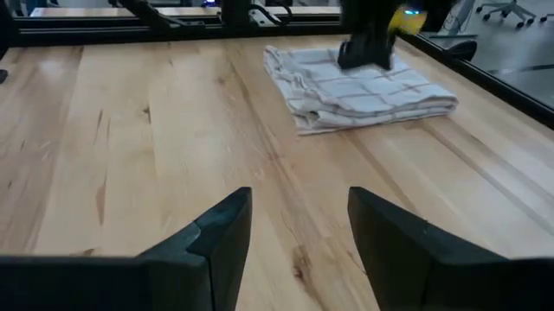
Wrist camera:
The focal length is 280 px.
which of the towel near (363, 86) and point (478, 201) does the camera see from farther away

the towel near (363, 86)

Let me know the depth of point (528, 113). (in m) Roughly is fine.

roughly 0.43 meters

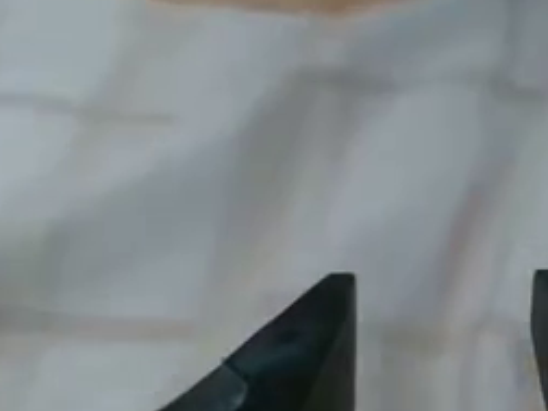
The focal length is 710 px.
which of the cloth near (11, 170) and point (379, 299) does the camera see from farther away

the cloth near (11, 170)

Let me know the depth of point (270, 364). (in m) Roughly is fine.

roughly 0.07 meters

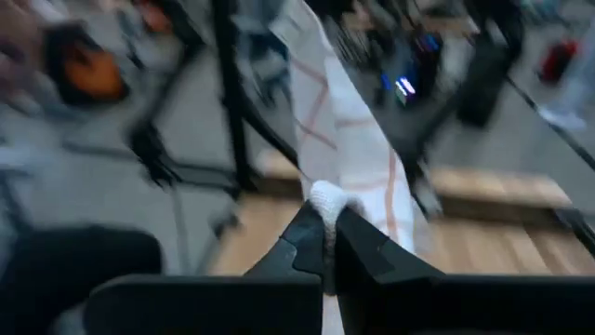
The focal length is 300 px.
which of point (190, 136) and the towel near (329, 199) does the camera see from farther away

point (190, 136)

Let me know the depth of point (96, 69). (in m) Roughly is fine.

roughly 2.75 meters

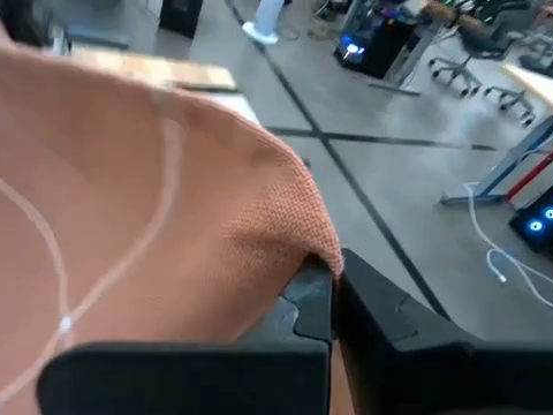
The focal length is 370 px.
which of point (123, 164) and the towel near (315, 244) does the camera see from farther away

point (123, 164)

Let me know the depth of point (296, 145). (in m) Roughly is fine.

roughly 2.17 meters

